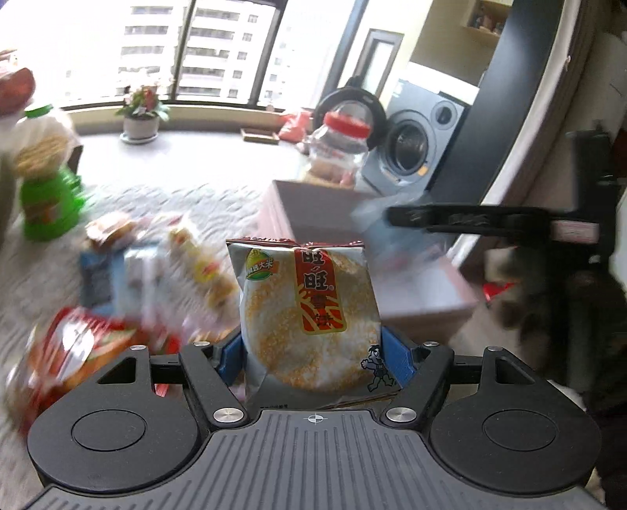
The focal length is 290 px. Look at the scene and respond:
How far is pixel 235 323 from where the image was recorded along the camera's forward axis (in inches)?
10.00

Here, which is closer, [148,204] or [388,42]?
[148,204]

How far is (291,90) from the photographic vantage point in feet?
7.453

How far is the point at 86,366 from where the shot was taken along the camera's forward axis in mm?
148

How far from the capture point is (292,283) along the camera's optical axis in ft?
0.461

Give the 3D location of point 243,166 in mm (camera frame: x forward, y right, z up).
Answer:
(1725, -433, 577)

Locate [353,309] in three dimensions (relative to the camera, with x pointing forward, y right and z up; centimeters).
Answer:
(14.4, 2.0, -2.5)

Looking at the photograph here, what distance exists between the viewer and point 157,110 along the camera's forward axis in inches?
61.53

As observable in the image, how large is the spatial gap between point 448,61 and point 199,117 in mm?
1825

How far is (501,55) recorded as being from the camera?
1.021 metres

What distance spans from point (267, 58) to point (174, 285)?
231.3 cm

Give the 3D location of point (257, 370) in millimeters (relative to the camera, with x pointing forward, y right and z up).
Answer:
(114, -23, -46)

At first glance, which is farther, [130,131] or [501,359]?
[130,131]

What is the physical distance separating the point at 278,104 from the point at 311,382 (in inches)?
103.26

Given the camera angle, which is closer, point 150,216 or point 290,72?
point 150,216

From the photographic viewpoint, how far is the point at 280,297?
13.5cm

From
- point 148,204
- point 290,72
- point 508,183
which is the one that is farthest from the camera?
point 290,72

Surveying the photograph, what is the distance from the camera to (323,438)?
0.054 metres

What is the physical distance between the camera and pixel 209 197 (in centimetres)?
37.7

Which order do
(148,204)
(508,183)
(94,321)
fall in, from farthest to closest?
(508,183), (148,204), (94,321)

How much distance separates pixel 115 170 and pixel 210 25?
1.321 meters

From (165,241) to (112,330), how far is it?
0.406 ft

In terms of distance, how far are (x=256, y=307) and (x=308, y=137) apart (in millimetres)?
2325
